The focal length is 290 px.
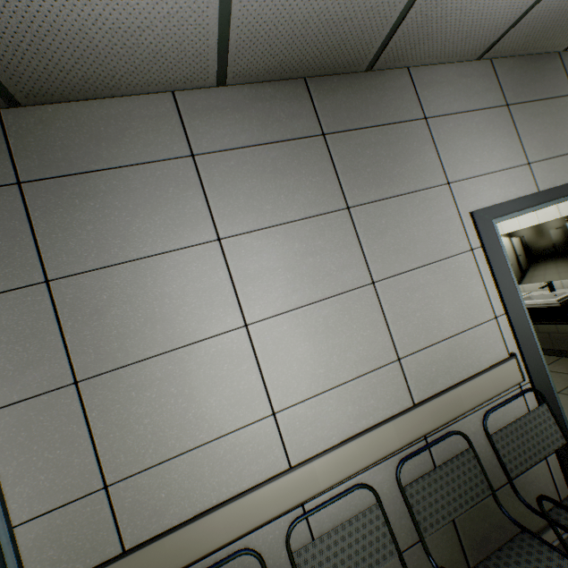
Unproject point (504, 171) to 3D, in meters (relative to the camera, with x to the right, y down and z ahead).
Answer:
(1.65, -0.84, 2.15)

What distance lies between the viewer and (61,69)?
1.26 metres

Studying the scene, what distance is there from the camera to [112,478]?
1296 millimetres

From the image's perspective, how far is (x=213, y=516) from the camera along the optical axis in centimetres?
134

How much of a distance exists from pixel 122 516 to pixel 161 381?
1.96 feet

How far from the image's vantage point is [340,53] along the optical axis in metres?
1.69

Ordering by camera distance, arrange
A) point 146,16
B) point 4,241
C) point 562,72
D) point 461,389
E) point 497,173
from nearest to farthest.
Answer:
point 146,16, point 4,241, point 461,389, point 497,173, point 562,72

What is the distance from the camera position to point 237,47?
1437 millimetres

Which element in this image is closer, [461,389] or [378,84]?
[461,389]

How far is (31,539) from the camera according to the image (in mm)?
1199

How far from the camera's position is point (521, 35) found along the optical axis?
2.07 m

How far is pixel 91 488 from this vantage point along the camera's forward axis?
1.27m

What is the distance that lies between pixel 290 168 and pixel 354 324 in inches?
39.4

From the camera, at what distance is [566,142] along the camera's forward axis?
7.75ft

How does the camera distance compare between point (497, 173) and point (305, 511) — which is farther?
point (497, 173)

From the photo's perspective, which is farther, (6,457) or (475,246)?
(475,246)

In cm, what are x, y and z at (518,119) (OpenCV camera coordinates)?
(184, -129, 225)

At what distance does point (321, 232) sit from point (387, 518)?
1.59m

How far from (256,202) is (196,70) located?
0.73 m

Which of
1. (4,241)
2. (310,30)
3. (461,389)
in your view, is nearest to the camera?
(4,241)

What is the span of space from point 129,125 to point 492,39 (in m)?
2.49

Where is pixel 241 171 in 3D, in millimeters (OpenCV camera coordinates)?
(-245, -641, 1632)

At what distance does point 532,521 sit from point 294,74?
317 centimetres
